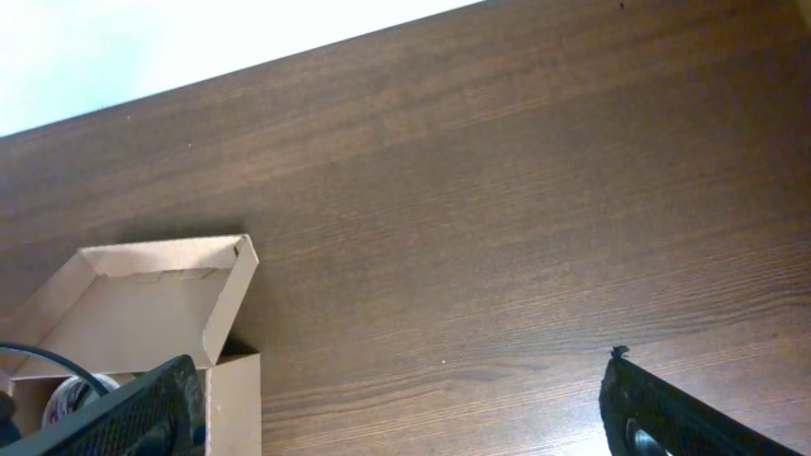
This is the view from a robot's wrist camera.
What's the range from the camera to the cardboard at (136, 305) in inches? 16.6
lateral delta fingertips to the cardboard at (136, 305)
In inches, please. 10.9 to the left
